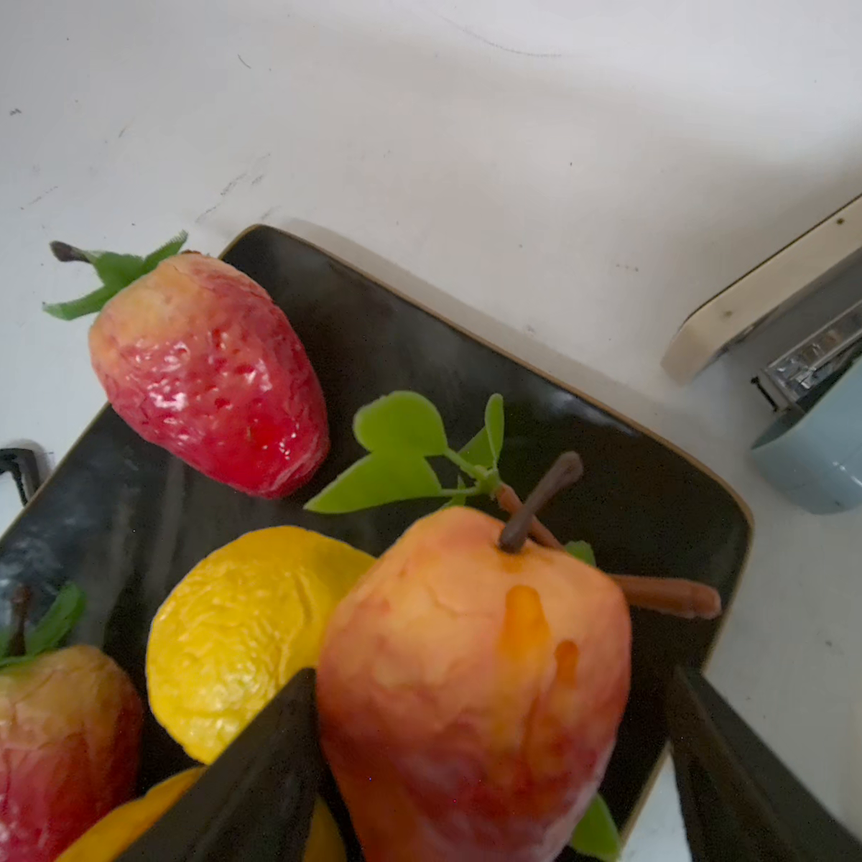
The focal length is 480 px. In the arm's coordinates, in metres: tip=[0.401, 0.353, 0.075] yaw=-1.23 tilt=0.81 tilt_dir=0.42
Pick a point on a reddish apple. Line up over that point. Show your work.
Reddish apple: at (463, 634)
Where the gripper would land: (490, 694)
Error right in the picture ≈ -0.001 m
Error up in the picture ≈ 0.012 m
Picture right, in the arm's axes = (cos(yaw), sin(yaw)) = (cos(-1.23), sin(-1.23)) = (0.334, -0.942)
Picture up, in the arm's axes = (-sin(yaw), cos(yaw)) = (0.942, 0.334)
Move = error right * picture right + error up * picture up = -0.001 * (0.334, -0.942) + 0.012 * (0.942, 0.334) = (0.011, 0.005) m
New position = tip + move = (0.401, 0.353) + (0.011, 0.005) = (0.412, 0.358) m
Length of the move = sqrt(0.011^2 + 0.005^2) = 0.012 m
Lined up before the move (within 0.02 m)? 0.012 < 0.02, so yes
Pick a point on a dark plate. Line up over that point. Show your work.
Dark plate: at (388, 336)
Where the gripper would land: (490, 694)
Error right in the picture ≈ -0.039 m
Error up in the picture ≈ 0.098 m
Picture right, in the arm's axes = (cos(yaw), sin(yaw)) = (cos(-1.23), sin(-1.23)) = (0.334, -0.942)
Picture up, in the arm's axes = (-sin(yaw), cos(yaw)) = (0.942, 0.334)
Move = error right * picture right + error up * picture up = -0.039 * (0.334, -0.942) + 0.098 * (0.942, 0.334) = (0.079, 0.069) m
New position = tip + move = (0.401, 0.353) + (0.079, 0.069) = (0.480, 0.422) m
Length of the move = sqrt(0.079^2 + 0.069^2) = 0.105 m
Lined up before the move (within 0.02 m)? 0.105 >= 0.02, so no
